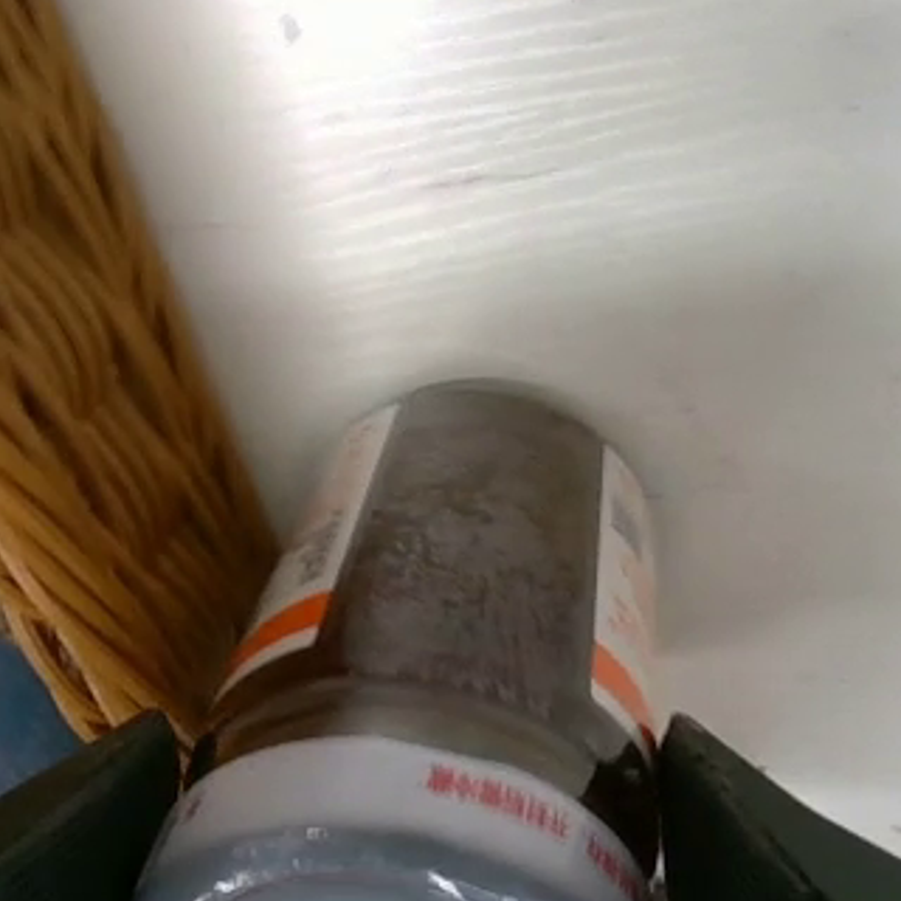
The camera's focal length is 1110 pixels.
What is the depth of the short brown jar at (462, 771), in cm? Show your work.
Real span ≈ 5.7 cm
Edge pixels: (229, 673), (657, 854)
Span in the image = √((657 - 229)² + (854 - 673)²) = 465 px
Distance from the camera = focal length × real span / span in the image = 1110 × 5.7 / 465 = 13.6 cm
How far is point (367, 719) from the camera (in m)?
0.120
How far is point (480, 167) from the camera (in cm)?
15.9
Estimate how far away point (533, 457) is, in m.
0.165
